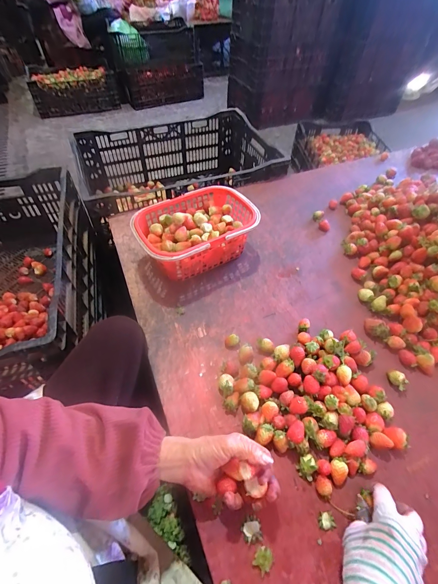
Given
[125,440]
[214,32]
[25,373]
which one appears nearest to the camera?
[125,440]

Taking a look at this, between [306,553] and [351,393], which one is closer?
[306,553]

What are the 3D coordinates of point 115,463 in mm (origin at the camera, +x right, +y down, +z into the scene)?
(-114, 189, 323)

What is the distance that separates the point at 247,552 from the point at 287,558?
48mm

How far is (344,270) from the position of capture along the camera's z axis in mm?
625

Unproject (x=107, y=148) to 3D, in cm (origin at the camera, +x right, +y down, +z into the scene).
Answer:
(-35.7, -46.0, 94.2)

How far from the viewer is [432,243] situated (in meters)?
0.567

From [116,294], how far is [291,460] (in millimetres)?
827

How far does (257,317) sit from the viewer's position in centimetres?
55.2

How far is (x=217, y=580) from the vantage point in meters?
0.334

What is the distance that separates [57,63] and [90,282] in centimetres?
221.5

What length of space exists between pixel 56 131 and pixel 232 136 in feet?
4.551

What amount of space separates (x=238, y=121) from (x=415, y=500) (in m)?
1.099

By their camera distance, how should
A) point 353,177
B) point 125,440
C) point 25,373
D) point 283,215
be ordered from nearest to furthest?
point 125,440 → point 25,373 → point 283,215 → point 353,177

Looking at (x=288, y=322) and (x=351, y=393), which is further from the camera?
(x=288, y=322)

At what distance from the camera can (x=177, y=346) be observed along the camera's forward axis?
1.695 ft

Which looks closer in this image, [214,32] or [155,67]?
[155,67]

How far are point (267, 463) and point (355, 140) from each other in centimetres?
158.6

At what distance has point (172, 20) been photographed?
1818 millimetres

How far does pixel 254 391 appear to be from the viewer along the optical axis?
452 mm

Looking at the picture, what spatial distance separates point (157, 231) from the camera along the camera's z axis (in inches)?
23.78

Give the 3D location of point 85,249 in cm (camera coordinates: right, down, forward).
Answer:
(-37.8, -11.9, 83.1)

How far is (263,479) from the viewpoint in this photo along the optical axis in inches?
12.85
